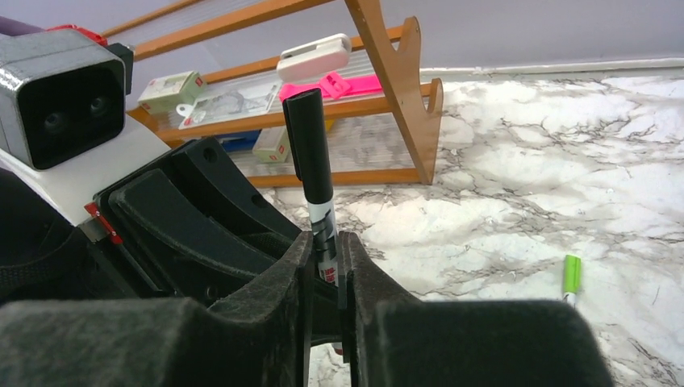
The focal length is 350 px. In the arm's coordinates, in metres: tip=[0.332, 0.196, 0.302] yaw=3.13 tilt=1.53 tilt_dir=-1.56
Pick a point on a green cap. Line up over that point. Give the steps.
Green cap: at (573, 262)
Going straight down, the gripper lands at: (328, 239)
Error right in the image ≈ 0.145 m
Error up in the image ≈ 0.084 m (as if seen from straight overhead; perspective puts the point's pixel below the landing spot)
Image right, in the arm's axes = (cos(yaw), sin(yaw)) = (cos(3.13), sin(3.13)) = (-1.000, 0.012)
Image up, in the arm's axes = (-sin(yaw), cos(yaw)) = (-0.012, -1.000)
Move = error right × image right + error up × image up = 0.145 × (-1.000, 0.012) + 0.084 × (-0.012, -1.000) = (-0.146, -0.082) m
New position = tip + move = (0.332, 0.196) + (-0.146, -0.082) = (0.186, 0.114) m
Length of the move = √((-0.146)² + (-0.082)²) = 0.167 m
Lined up before the move (within 0.02 m)? 0.167 ≥ 0.02, so no
